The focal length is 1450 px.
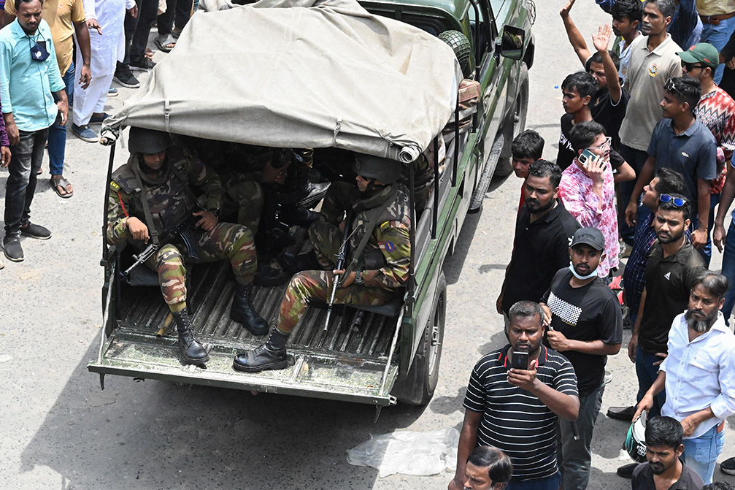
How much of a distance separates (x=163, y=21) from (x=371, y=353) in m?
6.74

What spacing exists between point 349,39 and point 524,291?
1.93m

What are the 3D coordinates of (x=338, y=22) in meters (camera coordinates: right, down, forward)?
(-0.19, -1.42, 9.27)

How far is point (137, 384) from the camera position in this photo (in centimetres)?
966

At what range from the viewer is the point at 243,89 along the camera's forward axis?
8420mm

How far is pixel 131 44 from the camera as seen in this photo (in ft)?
45.1

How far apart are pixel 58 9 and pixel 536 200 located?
4594 millimetres

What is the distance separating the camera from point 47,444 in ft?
29.3

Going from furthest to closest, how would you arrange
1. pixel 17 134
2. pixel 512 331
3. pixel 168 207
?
pixel 17 134, pixel 168 207, pixel 512 331

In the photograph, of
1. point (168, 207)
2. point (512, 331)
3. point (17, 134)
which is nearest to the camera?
point (512, 331)

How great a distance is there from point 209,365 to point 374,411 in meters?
1.49

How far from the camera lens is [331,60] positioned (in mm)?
8767

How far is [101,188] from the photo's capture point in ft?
39.4

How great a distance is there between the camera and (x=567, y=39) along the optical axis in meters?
15.4

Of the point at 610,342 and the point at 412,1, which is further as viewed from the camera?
the point at 412,1

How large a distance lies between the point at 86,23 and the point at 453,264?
11.9ft

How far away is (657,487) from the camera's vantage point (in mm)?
7131

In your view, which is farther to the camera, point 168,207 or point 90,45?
point 90,45

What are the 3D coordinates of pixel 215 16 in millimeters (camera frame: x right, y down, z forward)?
(-980, -1476, 9304)

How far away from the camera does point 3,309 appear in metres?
10.3

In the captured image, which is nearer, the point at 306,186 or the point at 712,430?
the point at 712,430

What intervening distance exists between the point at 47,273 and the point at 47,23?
6.79 feet

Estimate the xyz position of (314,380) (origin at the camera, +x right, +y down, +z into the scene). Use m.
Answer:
(-0.31, 0.79, 8.50)
